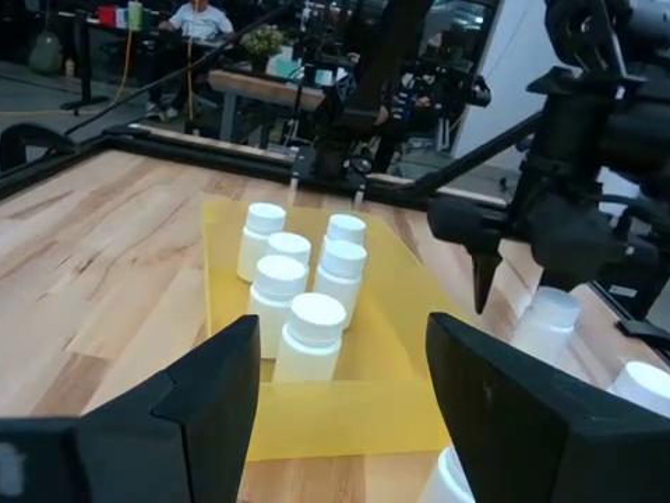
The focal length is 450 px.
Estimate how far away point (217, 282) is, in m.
0.428
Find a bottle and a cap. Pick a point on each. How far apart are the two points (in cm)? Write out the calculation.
Bottle: pixel (311, 329), depth ≈ 27.4 cm
Cap: pixel (265, 221), depth ≈ 41.2 cm
Gap across the image ≈ 8.6 cm
Depth gap = 41.2 − 27.4 = 13.8 cm
Total distance = √(gap across the image² + depth gap²) = √(8.6² + 13.8²) = 16.3 cm
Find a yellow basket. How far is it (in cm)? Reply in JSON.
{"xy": [367, 412], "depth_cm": 25.6}
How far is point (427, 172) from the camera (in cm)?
77.2
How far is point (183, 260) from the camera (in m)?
0.453
